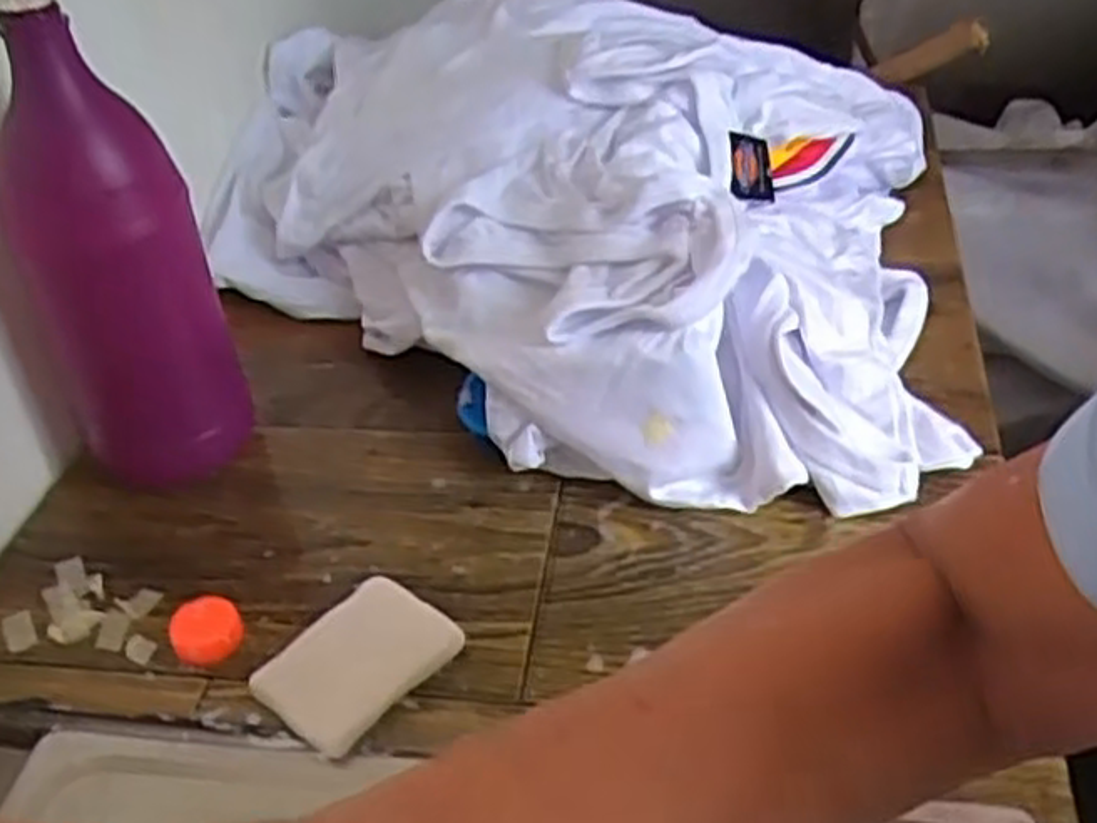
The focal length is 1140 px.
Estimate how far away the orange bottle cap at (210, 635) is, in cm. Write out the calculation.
Endpoints: (168, 630), (244, 630)
True size ≈ 3.5 cm
Size in the image = 244 - 168 = 76 px
Depth = focal length * true size / size in the image = 1140 * 3.5 / 76 = 52.5 cm
